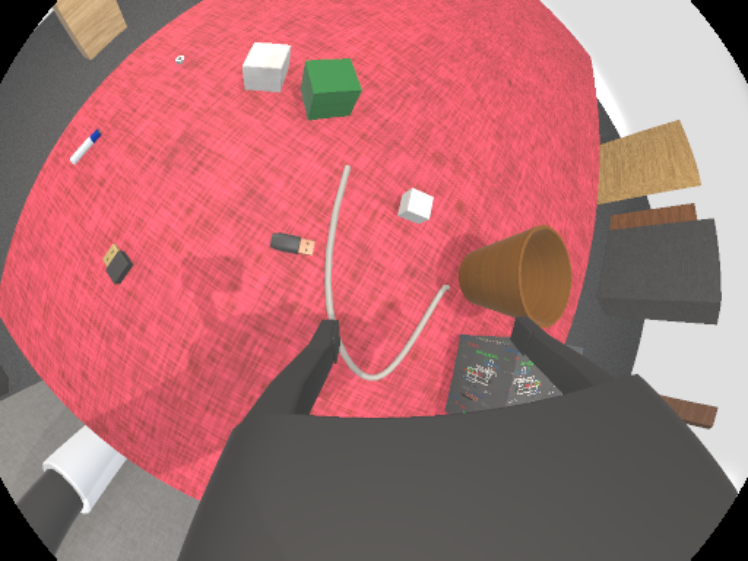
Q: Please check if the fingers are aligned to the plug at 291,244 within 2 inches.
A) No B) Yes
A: A
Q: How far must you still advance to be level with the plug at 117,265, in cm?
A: 2.9 centimetres
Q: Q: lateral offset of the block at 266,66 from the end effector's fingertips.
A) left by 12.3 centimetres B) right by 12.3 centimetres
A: A
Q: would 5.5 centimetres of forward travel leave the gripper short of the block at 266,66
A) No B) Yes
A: B
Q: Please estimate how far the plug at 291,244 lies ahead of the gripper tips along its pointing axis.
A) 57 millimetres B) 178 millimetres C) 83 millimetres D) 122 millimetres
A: C
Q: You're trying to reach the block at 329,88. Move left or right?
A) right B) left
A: B
